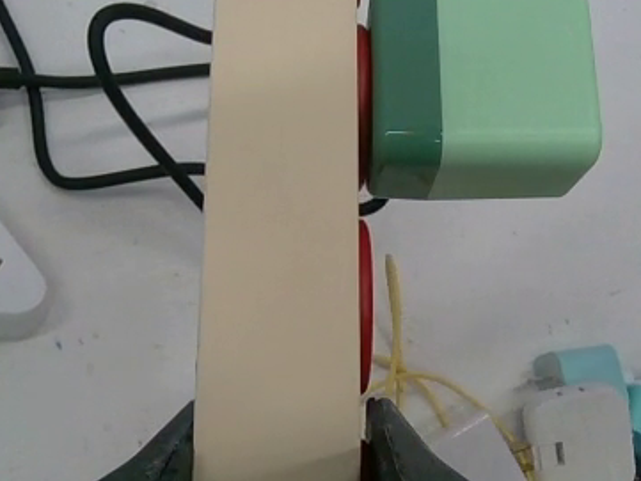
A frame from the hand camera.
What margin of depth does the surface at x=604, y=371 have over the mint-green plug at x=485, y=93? 25.8cm
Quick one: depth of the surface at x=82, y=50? 40.6cm
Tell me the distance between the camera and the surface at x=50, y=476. 31.8cm
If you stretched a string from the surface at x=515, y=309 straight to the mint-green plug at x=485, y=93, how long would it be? 31.6cm
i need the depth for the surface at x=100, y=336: 34.9cm
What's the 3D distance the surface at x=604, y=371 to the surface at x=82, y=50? 35.3cm
